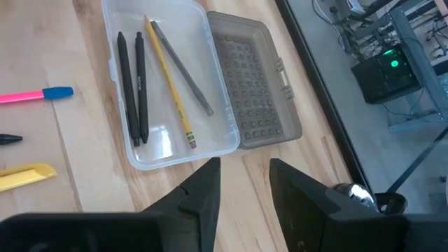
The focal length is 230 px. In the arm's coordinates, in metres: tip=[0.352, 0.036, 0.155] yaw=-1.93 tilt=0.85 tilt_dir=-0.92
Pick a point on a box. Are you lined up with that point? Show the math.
Box: pixel (172, 91)
Going straight down, the gripper lands at: (152, 188)
Offset right in the picture ≈ 0.011 m
Offset up in the picture ≈ 0.121 m
Picture right, in the arm's axes = (cos(yaw), sin(yaw)) = (cos(-1.93), sin(-1.93)) = (-0.352, -0.936)
Picture up, in the arm's axes = (-sin(yaw), cos(yaw)) = (0.936, -0.352)
Move = offset right × picture right + offset up × picture up = 0.011 × (-0.352, -0.936) + 0.121 × (0.936, -0.352) = (0.109, -0.053) m
Goal = tip + move = (0.352, 0.036) + (0.109, -0.053) = (0.461, -0.017) m
Length of the move = √(0.109² + (-0.053)²) = 0.121 m
Lined up (within 0.02 m)? 0.121 ≥ 0.02, so no
